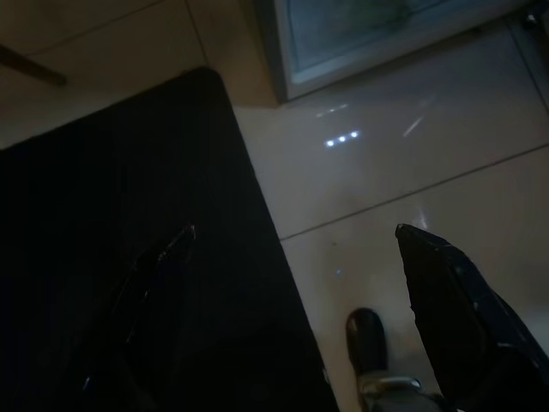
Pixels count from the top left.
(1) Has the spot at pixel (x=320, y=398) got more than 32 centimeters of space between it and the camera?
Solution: yes
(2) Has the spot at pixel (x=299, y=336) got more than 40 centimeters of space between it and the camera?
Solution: yes
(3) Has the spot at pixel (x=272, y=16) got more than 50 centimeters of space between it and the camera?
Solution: no
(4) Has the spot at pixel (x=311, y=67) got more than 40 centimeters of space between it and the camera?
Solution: yes
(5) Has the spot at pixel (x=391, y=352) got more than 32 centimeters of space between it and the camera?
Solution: yes
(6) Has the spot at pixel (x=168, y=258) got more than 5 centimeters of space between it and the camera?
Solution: yes
